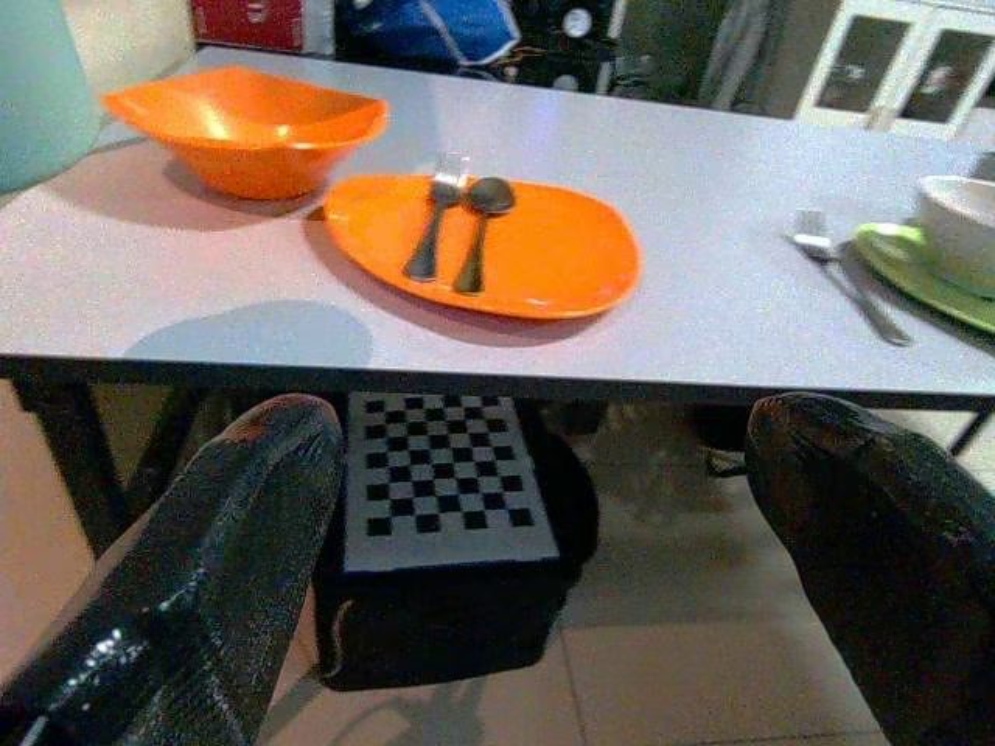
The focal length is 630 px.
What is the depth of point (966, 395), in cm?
39.2
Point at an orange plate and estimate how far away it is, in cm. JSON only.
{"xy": [299, 125], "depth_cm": 52.9}
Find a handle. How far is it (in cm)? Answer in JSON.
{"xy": [468, 283], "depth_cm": 39.6}
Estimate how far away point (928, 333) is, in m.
0.448
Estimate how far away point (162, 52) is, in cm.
77.7
